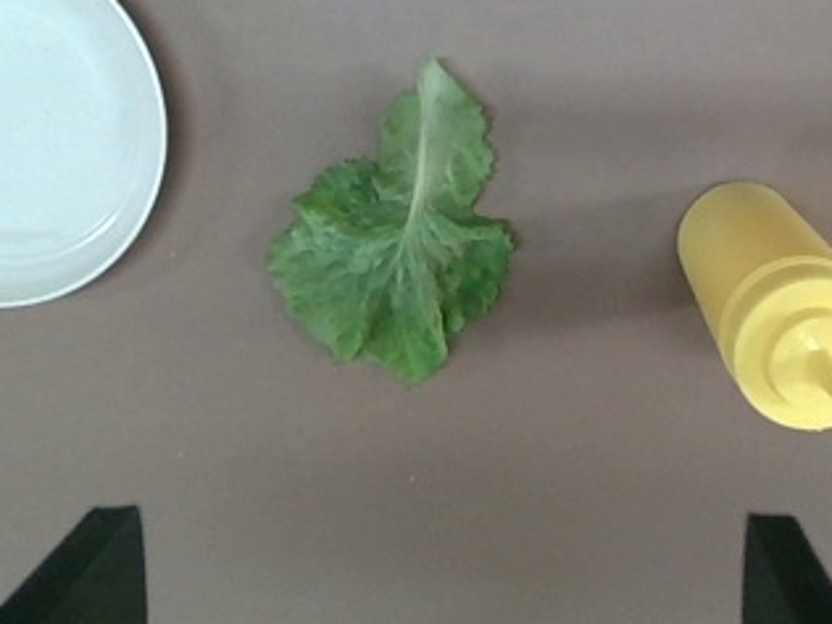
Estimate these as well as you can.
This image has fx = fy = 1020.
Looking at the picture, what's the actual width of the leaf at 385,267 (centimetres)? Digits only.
13.9
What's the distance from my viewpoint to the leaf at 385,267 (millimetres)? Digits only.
534
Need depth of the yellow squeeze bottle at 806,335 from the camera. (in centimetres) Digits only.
37.4
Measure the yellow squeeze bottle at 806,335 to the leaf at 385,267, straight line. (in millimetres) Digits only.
238
